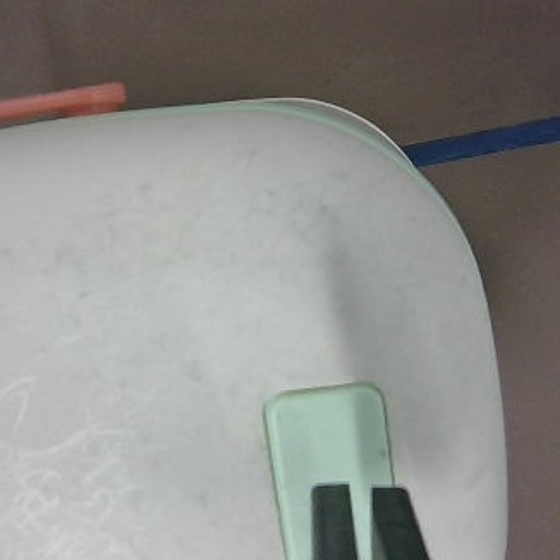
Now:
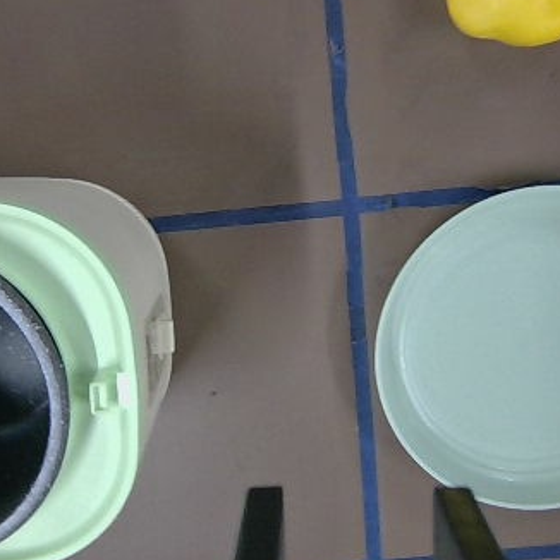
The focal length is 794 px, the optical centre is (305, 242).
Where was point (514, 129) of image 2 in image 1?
out of view
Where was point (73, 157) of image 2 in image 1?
[275, 76]
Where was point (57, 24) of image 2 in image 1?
out of view
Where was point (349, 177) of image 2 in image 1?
out of view
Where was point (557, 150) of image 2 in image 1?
out of view
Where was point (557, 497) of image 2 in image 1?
out of view
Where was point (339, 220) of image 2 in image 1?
out of view
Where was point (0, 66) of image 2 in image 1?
out of view
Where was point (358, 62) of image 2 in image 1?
out of view
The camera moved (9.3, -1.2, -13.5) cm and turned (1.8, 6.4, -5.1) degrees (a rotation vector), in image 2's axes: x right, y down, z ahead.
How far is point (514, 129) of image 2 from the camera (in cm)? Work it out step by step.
Match in image 1: out of view, so can't triangulate
Estimated depth ≈ 46.8 cm
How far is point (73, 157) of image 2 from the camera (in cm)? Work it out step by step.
Match in image 1: (275, 76)
Lens distortion: small
Without the rotation = (275, 76) rotated by (-1.8, -6.4, 5.1) degrees = (200, 94)
Parallax in x = 200 - 73 = 127 px
Pixels from centre = 200 - 305 = -105 px
Depth = (focal length × move right - pixels from centre × move ahead) / parallax = (794 × 9.3 - (-105) × (-13.5)) / 127 = (7384.2 - 1417.5) / 127 = 5966.7 / 127 = 47.0 cm
